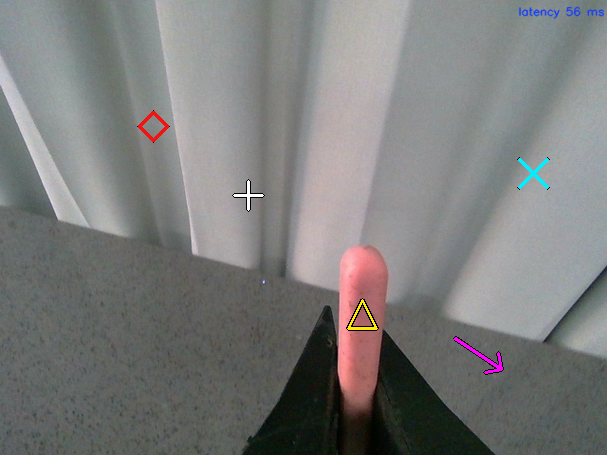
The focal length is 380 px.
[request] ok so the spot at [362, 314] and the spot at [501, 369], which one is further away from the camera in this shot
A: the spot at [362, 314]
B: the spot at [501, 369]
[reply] B
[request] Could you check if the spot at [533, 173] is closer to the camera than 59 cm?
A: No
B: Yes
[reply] B
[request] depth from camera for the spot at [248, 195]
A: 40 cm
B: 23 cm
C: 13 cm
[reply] A
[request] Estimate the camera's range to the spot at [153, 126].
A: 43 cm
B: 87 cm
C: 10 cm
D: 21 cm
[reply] A
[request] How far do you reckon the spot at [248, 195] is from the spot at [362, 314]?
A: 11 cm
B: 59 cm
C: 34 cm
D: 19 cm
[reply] C
